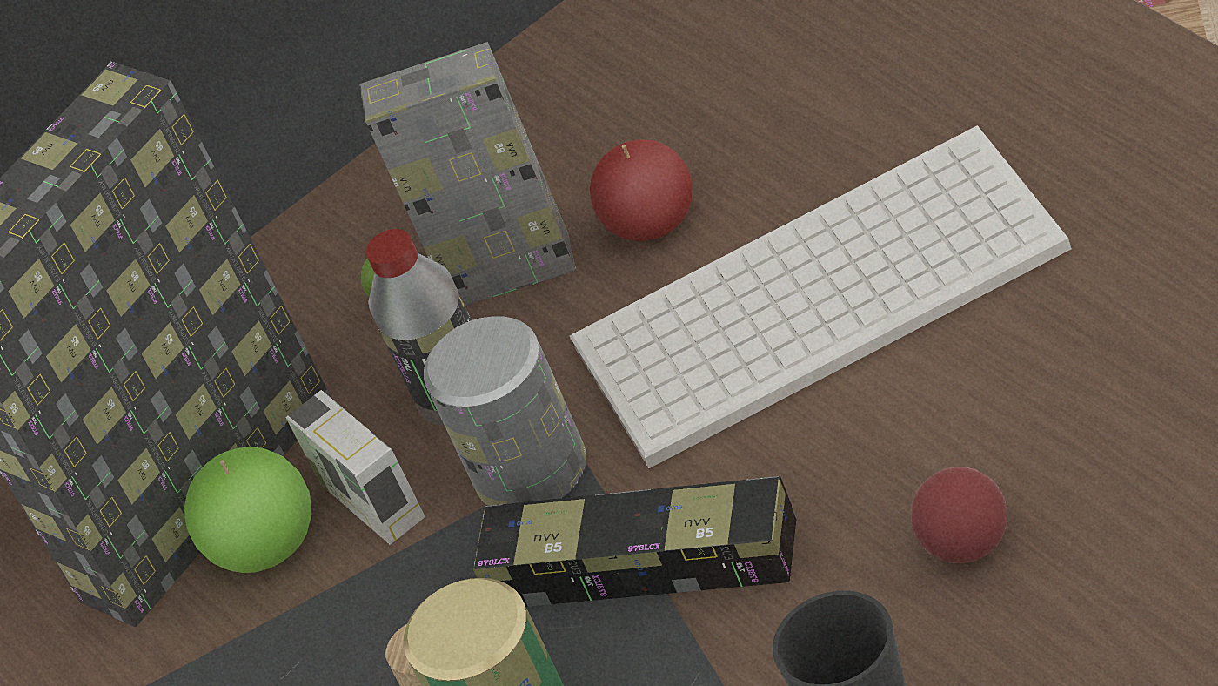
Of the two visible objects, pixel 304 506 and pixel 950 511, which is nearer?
pixel 950 511

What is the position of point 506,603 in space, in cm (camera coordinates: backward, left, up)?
(-212.3, 5.8, -14.9)

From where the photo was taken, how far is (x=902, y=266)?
235.2 cm

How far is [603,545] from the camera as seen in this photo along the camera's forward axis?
2.228m

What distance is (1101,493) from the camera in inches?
86.61

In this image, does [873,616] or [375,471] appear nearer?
[873,616]

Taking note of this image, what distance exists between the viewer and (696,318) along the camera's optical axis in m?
2.375

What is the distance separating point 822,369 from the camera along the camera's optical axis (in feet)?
7.620

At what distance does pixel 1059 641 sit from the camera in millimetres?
2134

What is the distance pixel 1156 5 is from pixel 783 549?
5.567ft

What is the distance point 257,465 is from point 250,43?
43.8 centimetres

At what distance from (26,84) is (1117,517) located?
0.834m

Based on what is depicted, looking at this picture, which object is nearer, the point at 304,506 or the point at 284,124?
the point at 304,506

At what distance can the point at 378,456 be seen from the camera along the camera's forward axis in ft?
7.541

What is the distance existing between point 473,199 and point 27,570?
1.240 feet

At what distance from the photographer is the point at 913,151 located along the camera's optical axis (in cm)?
244.7

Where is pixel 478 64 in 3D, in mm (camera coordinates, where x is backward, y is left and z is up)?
(-2353, 82, 176)
